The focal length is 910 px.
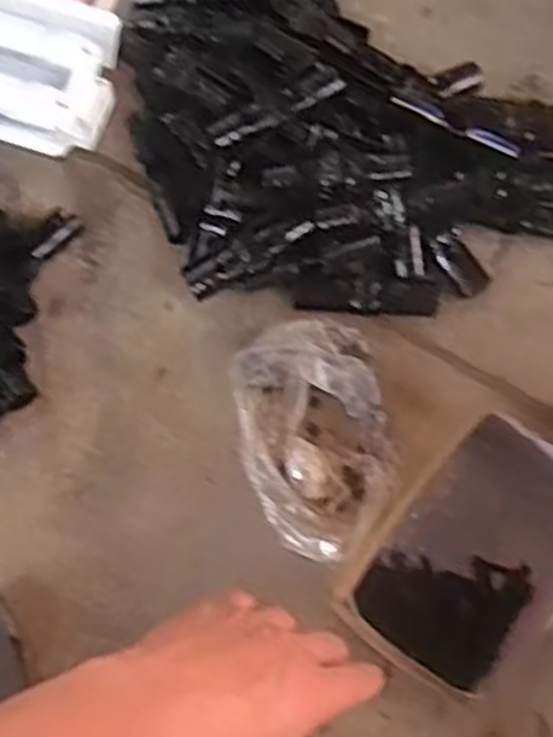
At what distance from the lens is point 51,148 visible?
25.87 inches

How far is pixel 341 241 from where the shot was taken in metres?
0.817

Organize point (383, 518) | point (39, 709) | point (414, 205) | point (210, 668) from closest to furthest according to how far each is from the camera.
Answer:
point (39, 709) < point (210, 668) < point (383, 518) < point (414, 205)

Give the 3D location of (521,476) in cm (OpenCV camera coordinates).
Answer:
(20.5, 9.0, 76.3)

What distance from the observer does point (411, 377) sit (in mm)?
822

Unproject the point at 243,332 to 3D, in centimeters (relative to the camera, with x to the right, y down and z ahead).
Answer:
(-3.0, -3.3, 82.1)

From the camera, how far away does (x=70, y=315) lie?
0.822 metres

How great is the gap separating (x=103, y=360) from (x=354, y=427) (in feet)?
0.760

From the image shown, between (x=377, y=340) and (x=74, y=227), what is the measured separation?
297 mm

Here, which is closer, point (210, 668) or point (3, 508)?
point (210, 668)

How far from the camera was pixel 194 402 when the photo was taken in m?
0.801

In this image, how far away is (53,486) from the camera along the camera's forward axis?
30.93 inches

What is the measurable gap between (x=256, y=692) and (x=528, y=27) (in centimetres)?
76.1

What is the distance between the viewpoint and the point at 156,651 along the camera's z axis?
1.412ft

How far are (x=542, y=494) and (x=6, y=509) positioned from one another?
45.2 centimetres

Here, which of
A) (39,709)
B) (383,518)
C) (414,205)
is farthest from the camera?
(414,205)

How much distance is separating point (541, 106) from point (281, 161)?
0.282m

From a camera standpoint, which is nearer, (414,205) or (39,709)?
(39,709)

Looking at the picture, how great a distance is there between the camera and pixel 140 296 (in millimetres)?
832

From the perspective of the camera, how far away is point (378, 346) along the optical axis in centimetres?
82.4

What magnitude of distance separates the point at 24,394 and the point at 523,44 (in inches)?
23.91

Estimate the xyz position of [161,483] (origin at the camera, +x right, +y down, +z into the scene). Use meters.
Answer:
(-0.099, 0.098, 0.781)

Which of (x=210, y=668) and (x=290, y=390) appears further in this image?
(x=290, y=390)
